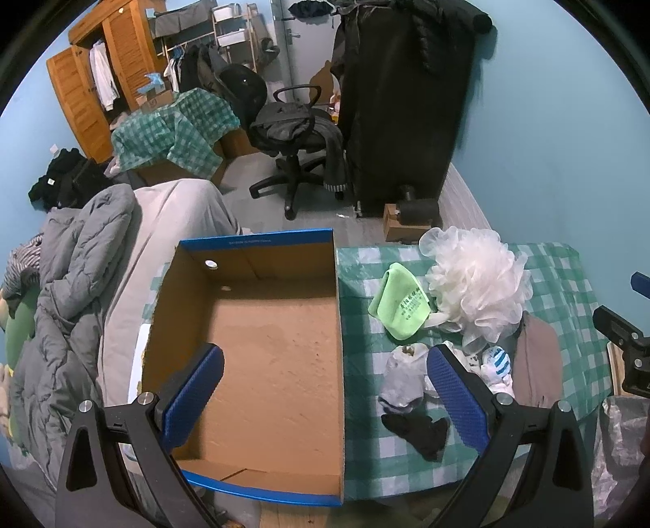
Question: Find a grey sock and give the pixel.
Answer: (x=402, y=382)

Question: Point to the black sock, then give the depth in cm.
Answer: (x=419, y=431), 23.8 centimeters

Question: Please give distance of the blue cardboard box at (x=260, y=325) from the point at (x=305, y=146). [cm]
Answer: 98.7

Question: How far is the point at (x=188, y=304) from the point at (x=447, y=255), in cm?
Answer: 36.5

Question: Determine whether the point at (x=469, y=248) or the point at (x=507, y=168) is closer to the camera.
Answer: point at (x=469, y=248)

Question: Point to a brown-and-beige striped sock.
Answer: Not in this picture.

